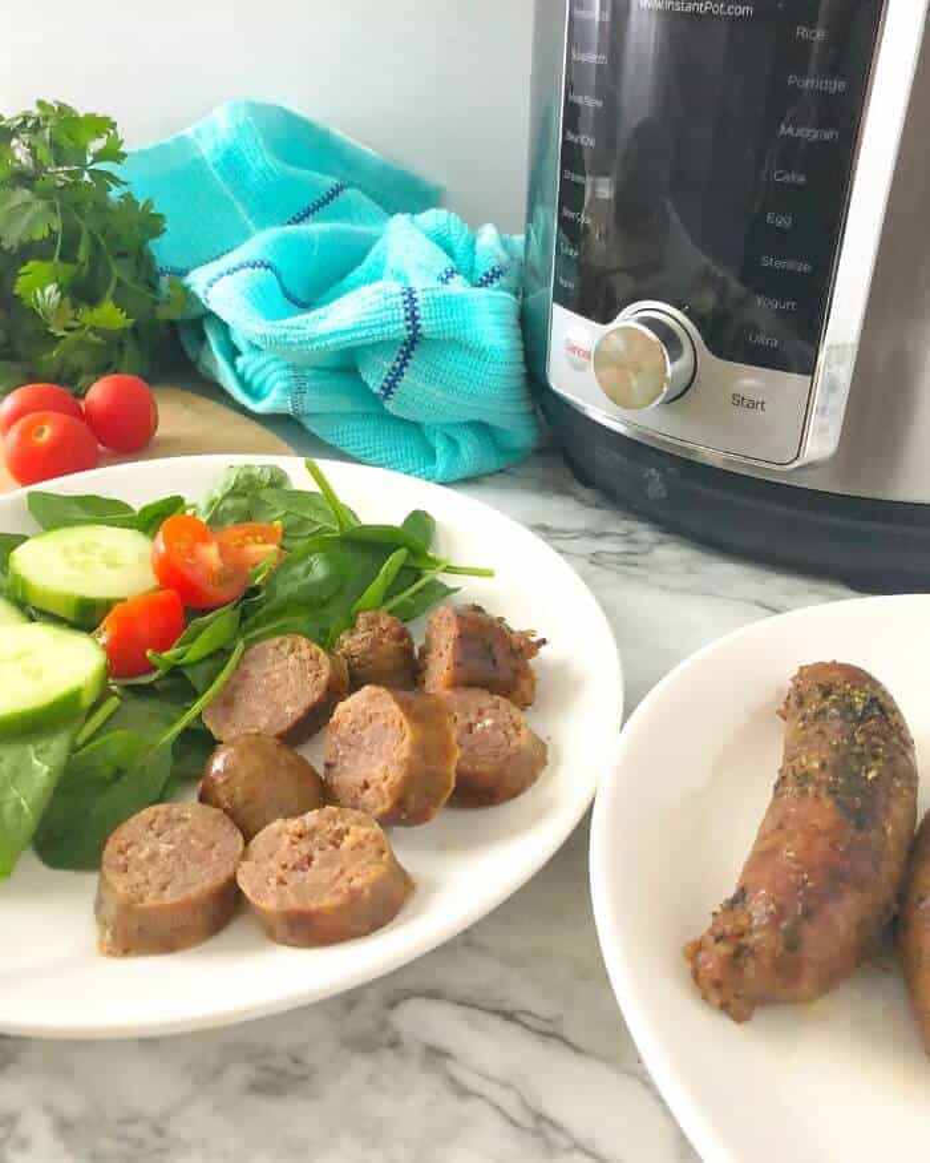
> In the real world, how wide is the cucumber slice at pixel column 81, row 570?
Around 4.4cm.
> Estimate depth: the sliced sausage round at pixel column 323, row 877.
Around 41.4cm.
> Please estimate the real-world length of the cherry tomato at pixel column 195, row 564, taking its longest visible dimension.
Around 3.2cm.
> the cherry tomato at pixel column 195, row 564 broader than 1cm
Yes.
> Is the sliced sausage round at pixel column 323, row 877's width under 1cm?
No.
